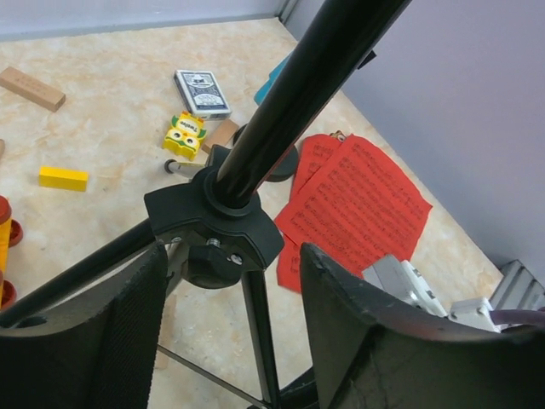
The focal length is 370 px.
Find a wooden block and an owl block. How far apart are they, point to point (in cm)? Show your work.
Wooden block: at (16, 81), depth ≈ 45.6 cm
Owl block: at (184, 138), depth ≈ 51.1 cm
Offset across the image ≈ 21.2 cm
Depth offset = 51.1 - 45.6 = 5.5 cm
Distance = √(offset across the image² + depth offset²) = √(21.2² + 5.5²) = 21.9 cm
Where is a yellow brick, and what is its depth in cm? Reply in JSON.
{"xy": [56, 178], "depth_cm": 40.5}
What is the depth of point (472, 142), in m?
0.69
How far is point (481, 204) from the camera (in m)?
0.71
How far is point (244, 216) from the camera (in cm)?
17.4
